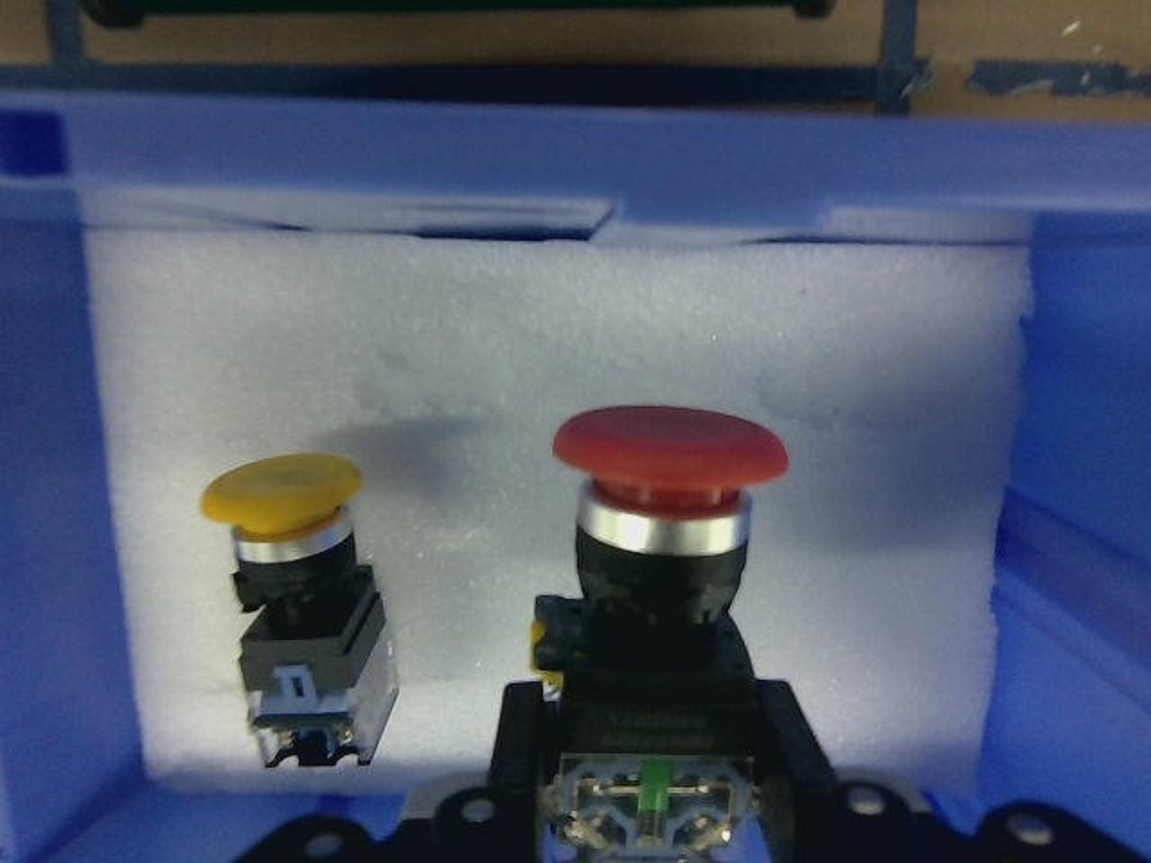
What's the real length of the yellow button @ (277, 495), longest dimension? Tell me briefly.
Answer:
Looks like 3.6 centimeters.
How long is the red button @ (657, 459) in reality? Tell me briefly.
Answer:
Around 3.9 centimeters long.
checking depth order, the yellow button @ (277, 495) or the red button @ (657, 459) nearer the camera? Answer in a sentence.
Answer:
The red button is in front.
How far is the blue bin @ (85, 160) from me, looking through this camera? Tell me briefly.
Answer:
Estimated at 12.6 centimeters.
